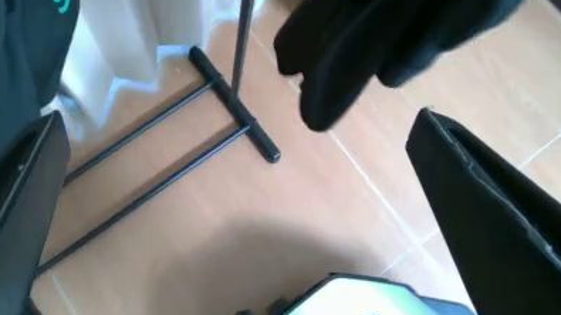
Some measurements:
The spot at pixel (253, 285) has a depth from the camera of 1.21 meters.
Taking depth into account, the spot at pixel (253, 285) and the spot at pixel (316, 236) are 0.21 meters apart.
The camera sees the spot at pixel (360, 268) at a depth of 1.26 meters.
